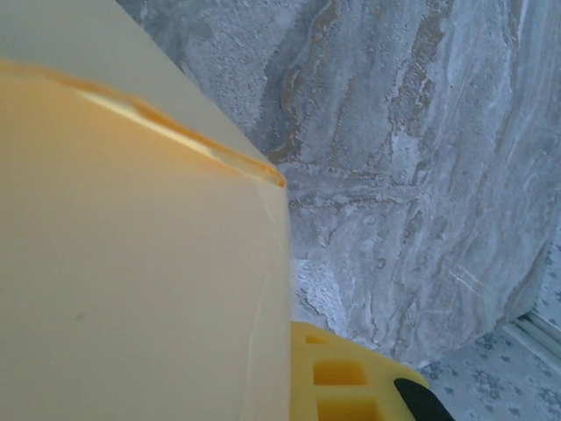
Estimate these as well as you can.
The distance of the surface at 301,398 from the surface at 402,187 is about 0.303 m.
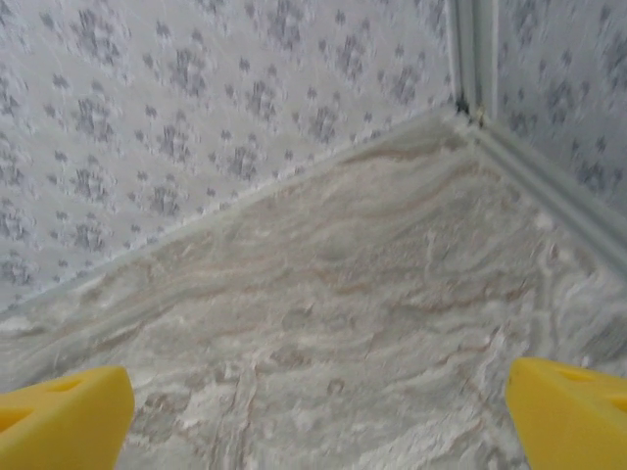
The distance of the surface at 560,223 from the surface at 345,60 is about 0.287 m.
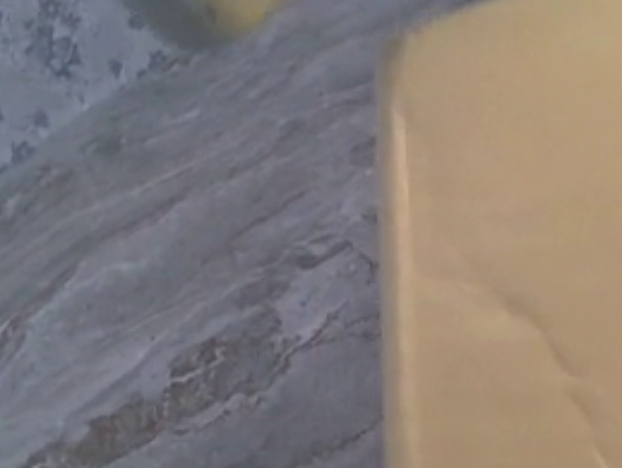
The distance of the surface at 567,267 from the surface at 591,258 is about 0.002 m.
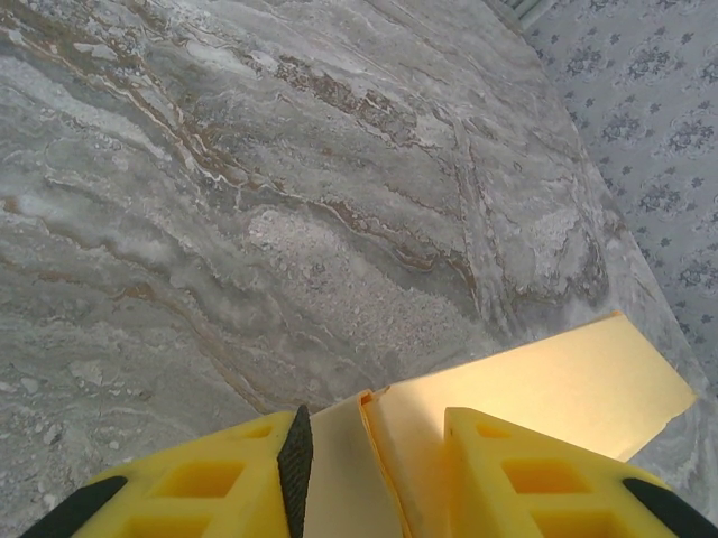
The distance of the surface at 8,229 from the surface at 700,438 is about 0.593 m.
